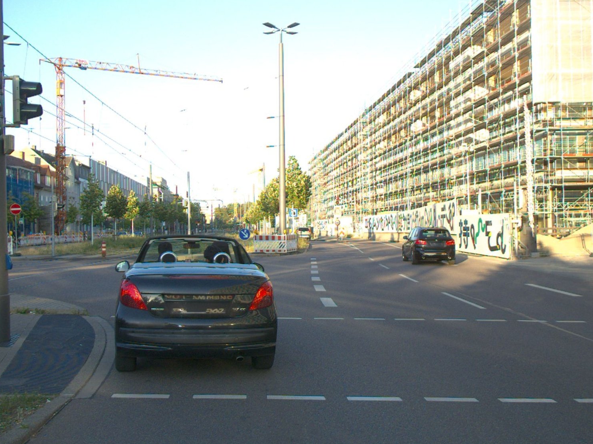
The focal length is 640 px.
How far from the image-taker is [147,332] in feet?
19.7

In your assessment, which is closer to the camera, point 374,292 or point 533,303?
point 533,303

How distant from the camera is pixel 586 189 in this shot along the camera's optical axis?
5062 centimetres

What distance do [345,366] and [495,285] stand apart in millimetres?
12131

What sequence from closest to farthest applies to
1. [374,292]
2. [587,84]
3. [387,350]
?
[387,350]
[374,292]
[587,84]

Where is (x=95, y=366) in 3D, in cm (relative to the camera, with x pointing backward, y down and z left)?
(-699, 151, 222)

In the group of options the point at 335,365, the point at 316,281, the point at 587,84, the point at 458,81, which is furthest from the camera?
the point at 458,81

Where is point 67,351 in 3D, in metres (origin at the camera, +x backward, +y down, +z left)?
(-7.61, 1.48, 2.75)

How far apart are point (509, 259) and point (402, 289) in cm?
1618

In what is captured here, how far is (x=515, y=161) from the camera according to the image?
5222cm

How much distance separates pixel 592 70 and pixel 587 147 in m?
5.48

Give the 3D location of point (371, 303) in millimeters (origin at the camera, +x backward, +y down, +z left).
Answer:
(-13341, 1601, -1535)

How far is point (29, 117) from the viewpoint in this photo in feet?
26.4

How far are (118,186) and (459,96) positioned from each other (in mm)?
35554

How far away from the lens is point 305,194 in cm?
4124

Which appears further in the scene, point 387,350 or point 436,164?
point 436,164

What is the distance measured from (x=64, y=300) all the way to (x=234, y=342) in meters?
8.30

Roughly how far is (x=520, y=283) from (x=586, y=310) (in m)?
5.97

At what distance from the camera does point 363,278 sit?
19.9 m

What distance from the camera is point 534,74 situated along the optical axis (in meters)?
48.7

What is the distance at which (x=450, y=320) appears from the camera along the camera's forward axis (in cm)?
1102

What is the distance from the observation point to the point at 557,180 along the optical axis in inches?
1987

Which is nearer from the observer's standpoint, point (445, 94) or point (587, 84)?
point (587, 84)
